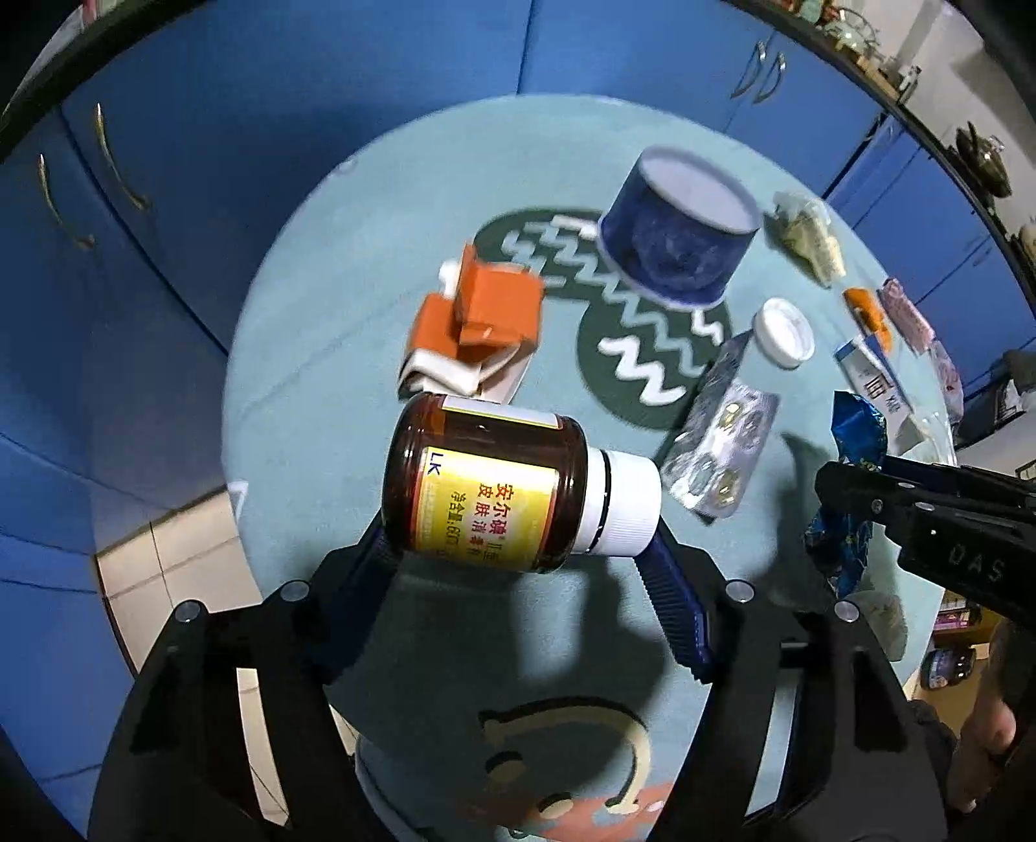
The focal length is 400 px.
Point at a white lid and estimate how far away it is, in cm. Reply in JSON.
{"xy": [631, 480], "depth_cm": 9.6}
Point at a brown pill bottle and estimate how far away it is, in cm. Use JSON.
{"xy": [484, 484], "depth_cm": 8.7}
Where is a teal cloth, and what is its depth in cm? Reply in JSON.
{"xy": [494, 694], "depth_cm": 11.8}
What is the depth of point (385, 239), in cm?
18.9
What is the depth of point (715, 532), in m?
0.150
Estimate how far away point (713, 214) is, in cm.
15.3
